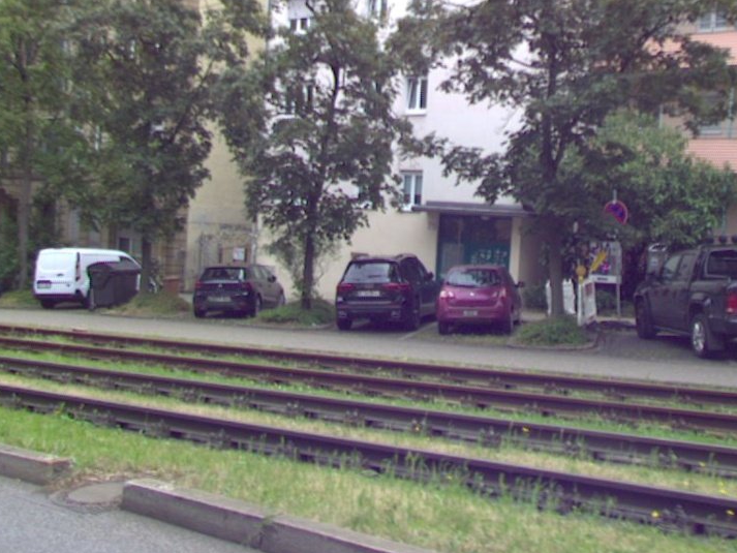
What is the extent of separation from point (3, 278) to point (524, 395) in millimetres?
28070

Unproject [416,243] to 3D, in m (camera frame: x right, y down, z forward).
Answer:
(1.41, -0.96, 30.18)

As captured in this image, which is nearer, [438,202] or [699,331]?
[699,331]

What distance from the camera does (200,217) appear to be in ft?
129

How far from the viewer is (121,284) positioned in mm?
30522

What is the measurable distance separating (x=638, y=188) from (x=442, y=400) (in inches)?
626

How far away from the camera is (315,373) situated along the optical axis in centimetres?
1165

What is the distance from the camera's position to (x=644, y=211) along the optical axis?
24820mm

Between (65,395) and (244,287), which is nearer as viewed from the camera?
(65,395)

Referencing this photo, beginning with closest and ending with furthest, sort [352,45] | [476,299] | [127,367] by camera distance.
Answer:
1. [127,367]
2. [476,299]
3. [352,45]

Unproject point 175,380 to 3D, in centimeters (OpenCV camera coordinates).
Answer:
(-198, 104, 1083)

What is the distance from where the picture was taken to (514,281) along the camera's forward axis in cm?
2366

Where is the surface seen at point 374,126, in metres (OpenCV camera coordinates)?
(0.17, -3.60, 25.43)

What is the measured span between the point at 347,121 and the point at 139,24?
19.3 feet

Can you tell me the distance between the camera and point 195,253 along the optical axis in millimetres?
39338

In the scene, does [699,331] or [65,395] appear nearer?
[65,395]

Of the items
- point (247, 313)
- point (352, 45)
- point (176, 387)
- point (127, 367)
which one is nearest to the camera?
point (176, 387)

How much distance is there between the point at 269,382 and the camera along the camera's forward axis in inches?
466

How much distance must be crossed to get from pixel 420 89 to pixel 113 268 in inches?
403

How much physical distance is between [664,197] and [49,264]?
729 inches

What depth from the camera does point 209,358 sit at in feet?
48.8

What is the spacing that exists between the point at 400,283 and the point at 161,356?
8.50 meters

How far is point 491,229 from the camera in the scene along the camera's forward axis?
103 feet
